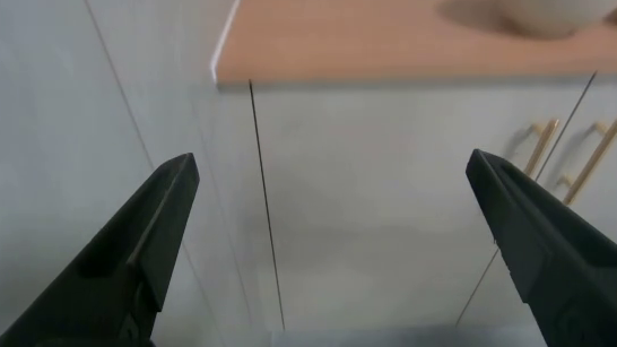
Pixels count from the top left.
**is the surface at (x=610, y=220) nearer to camera compared to the surface at (x=552, y=105)
A: Yes B: No**
B

**Estimate the camera's range to the surface at (x=562, y=97).
A: 25.8 centimetres B: 38.5 centimetres C: 57.5 centimetres D: 17.3 centimetres**
B

**At what distance from the camera does the surface at (x=512, y=89) appear?
A: 73.3 centimetres B: 37.6 centimetres**
B

